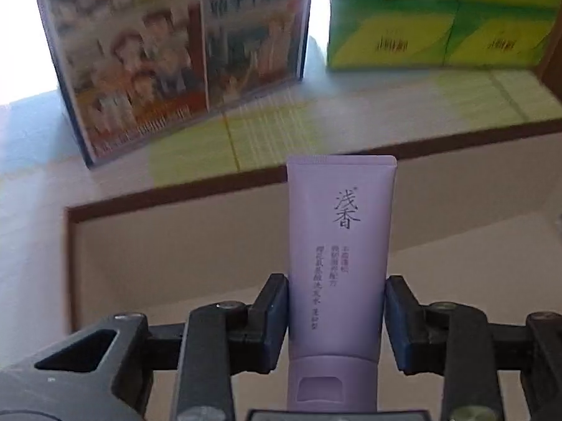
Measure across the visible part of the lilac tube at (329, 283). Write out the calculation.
Actual span: about 2.7 cm
Edge pixels: (289, 283), (384, 283)
Span in the image = 384 - 289 = 95 px
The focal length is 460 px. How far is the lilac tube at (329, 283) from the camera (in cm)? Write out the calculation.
Distance = focal length * actual span / span in the image = 460 * 2.7 / 95 = 13.1 cm
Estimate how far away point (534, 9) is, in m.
0.452
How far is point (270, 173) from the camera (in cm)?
22.7
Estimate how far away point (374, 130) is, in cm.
42.2
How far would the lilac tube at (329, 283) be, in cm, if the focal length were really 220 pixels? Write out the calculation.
Distance = focal length * actual span / span in the image = 220 * 2.7 / 95 = 6.3 cm
